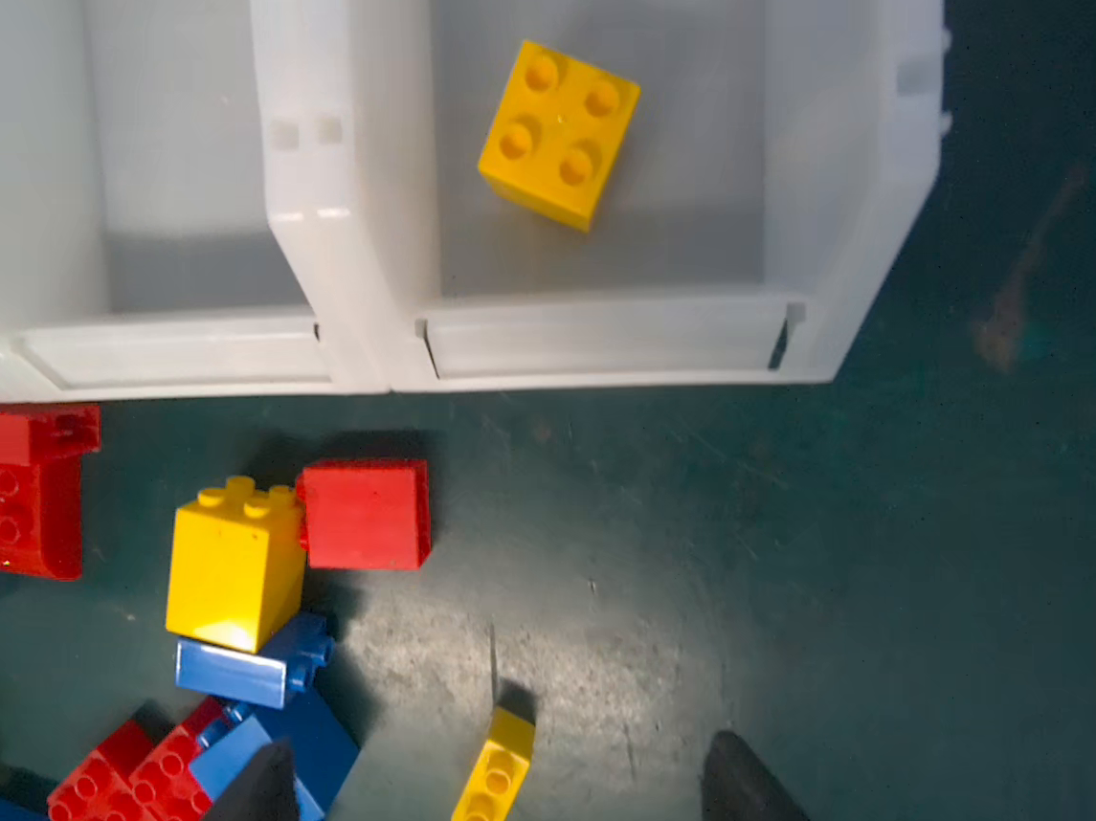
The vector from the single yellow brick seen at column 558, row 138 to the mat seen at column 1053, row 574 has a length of 19.1cm.
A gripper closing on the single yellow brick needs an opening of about 3.2cm.
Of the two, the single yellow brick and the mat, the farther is the mat.
